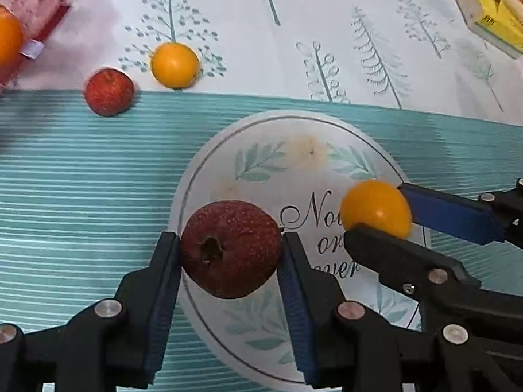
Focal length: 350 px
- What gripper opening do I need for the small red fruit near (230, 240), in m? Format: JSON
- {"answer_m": 0.032}
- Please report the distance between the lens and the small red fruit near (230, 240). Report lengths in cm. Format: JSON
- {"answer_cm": 10.8}
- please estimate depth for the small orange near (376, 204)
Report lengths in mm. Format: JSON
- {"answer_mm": 138}
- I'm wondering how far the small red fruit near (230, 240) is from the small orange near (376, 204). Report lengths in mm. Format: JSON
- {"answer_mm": 70}
